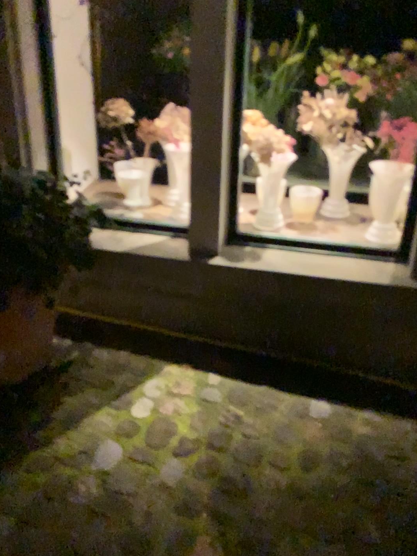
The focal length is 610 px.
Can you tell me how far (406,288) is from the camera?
84.8 inches

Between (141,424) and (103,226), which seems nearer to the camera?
(141,424)

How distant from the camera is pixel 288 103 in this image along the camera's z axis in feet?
10.1

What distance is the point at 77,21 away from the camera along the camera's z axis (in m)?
2.26

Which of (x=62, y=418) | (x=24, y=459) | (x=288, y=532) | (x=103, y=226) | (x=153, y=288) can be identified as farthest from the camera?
(x=153, y=288)

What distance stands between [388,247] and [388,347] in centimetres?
39

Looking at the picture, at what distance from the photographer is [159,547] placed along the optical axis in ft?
5.12

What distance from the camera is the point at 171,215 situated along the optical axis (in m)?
2.93

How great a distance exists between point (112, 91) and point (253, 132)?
37.3 inches

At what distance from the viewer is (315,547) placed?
1601 mm

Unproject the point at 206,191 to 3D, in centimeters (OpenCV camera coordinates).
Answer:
(-1, -32, 227)

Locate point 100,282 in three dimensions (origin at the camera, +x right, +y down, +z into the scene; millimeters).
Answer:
(-433, 20, 2479)

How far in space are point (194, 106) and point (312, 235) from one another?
71cm

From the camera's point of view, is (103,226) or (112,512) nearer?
(112,512)

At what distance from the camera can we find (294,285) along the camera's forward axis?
88.6 inches

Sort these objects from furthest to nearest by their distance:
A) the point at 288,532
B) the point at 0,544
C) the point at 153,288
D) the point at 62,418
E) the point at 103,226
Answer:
1. the point at 153,288
2. the point at 103,226
3. the point at 62,418
4. the point at 288,532
5. the point at 0,544

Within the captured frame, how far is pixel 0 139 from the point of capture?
92.3 inches

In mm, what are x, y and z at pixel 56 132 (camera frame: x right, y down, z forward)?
(-597, -570, 2453)

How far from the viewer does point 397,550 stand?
161 centimetres

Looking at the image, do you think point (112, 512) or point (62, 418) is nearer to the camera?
point (112, 512)

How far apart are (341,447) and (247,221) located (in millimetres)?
929

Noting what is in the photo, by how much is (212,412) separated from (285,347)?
46 centimetres

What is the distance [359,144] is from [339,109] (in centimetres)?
18
